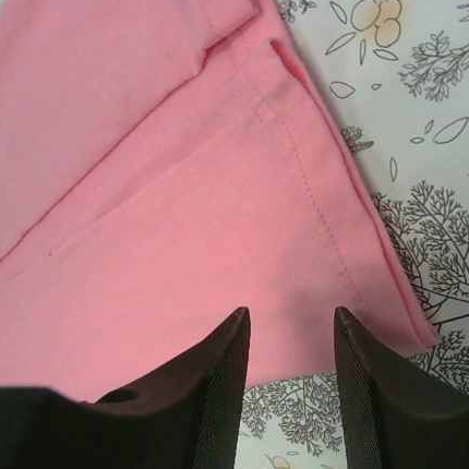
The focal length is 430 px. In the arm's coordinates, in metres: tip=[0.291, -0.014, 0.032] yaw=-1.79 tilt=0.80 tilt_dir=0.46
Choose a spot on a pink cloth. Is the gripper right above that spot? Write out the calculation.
Pink cloth: at (153, 177)
Going straight down, the gripper lands at: (319, 298)
Error right in the picture: about -0.088 m
Error up in the picture: about 0.042 m
Picture right, in the arm's axes = (cos(yaw), sin(yaw)) = (cos(-1.79), sin(-1.79)) = (-0.217, -0.976)
Picture up, in the arm's axes = (-sin(yaw), cos(yaw)) = (0.976, -0.217)
Move = error right * picture right + error up * picture up = -0.088 * (-0.217, -0.976) + 0.042 * (0.976, -0.217) = (0.060, 0.077) m
Goal = tip + move = (0.291, -0.014) + (0.060, 0.077) = (0.351, 0.063) m
Distance to move = sqrt(0.060^2 + 0.077^2) = 0.098 m
Lined up (within 0.02 m)? 0.098 >= 0.02, so no
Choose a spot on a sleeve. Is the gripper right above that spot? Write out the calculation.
Sleeve: at (72, 68)
Going straight down, the gripper lands at: (319, 298)
Error right in the picture: about -0.141 m
Error up in the picture: about 0.093 m
Picture right, in the arm's axes = (cos(yaw), sin(yaw)) = (cos(-1.79), sin(-1.79)) = (-0.217, -0.976)
Picture up, in the arm's axes = (-sin(yaw), cos(yaw)) = (0.976, -0.217)
Move = error right * picture right + error up * picture up = -0.141 * (-0.217, -0.976) + 0.093 * (0.976, -0.217) = (0.121, 0.117) m
Goal = tip + move = (0.291, -0.014) + (0.121, 0.117) = (0.412, 0.103) m
Distance to move = sqrt(0.121^2 + 0.117^2) = 0.168 m
Lined up (within 0.02 m)? 0.168 >= 0.02, so no
